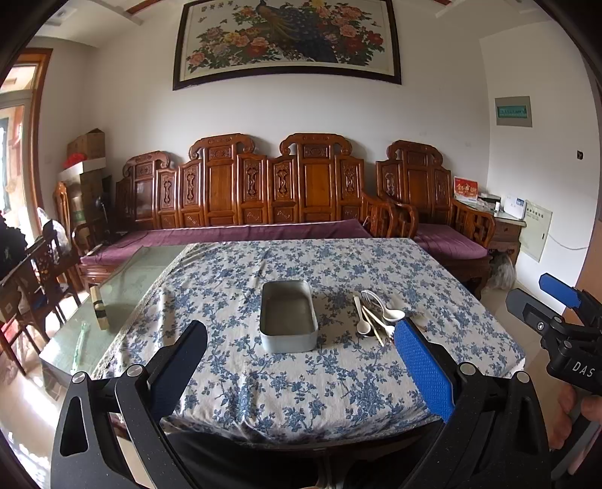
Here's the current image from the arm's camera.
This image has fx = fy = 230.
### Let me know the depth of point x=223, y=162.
153 cm

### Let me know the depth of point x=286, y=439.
33 cm

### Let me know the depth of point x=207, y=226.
161 cm

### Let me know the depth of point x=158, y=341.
45 cm

